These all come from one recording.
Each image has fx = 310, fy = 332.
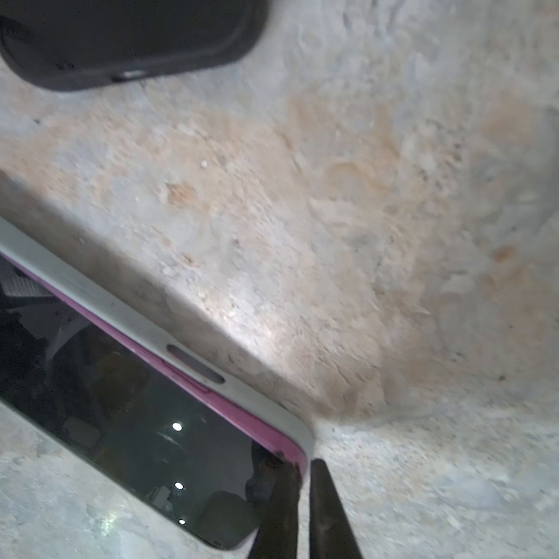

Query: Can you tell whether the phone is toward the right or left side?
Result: left
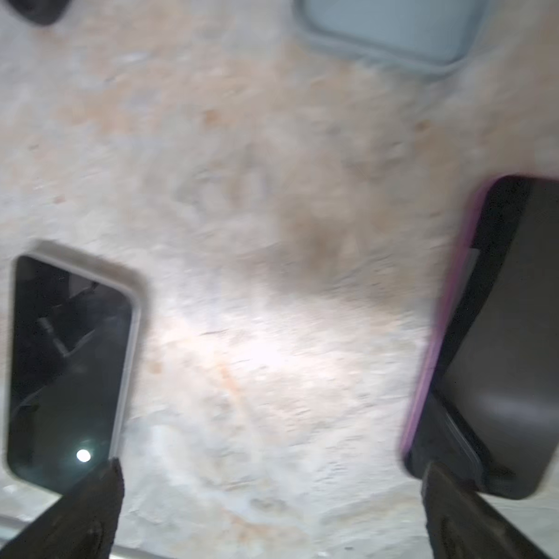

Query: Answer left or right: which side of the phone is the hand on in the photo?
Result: left
